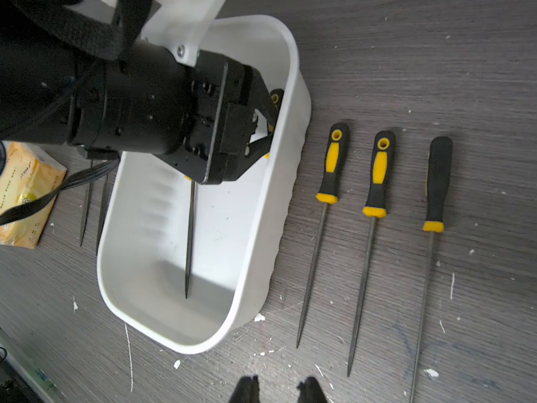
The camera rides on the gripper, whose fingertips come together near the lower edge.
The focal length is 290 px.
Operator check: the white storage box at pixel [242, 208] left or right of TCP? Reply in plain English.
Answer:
The side of the gripper that the white storage box is on is the left.
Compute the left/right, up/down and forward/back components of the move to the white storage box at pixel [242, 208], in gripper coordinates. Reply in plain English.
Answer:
In the end effector's own frame, reaching the white storage box at pixel [242, 208] takes a move of 4.1 cm to the left, 2.2 cm down and 19.2 cm forward.
